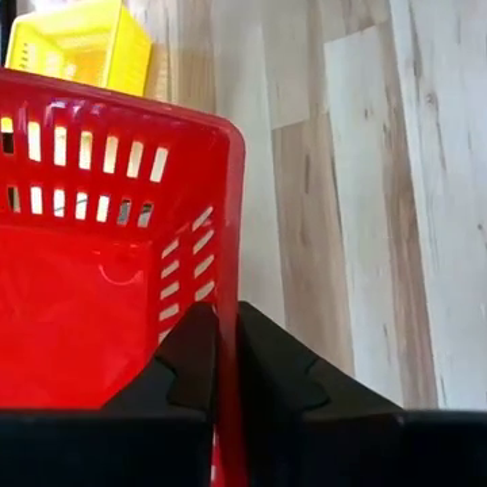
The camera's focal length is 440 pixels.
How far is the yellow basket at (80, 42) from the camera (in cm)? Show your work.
Physical size ≈ 12.3 cm
Edge pixels: (14, 23), (149, 52)
Apparent size = √((149 - 14)² + (52 - 23)²) = 138 px
Distance = focal length · physical size / apparent size = 440 · 12.3 / 138 = 39.2 cm
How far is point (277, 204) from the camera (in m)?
0.305
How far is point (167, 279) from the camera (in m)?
0.149
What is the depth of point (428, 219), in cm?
25.0
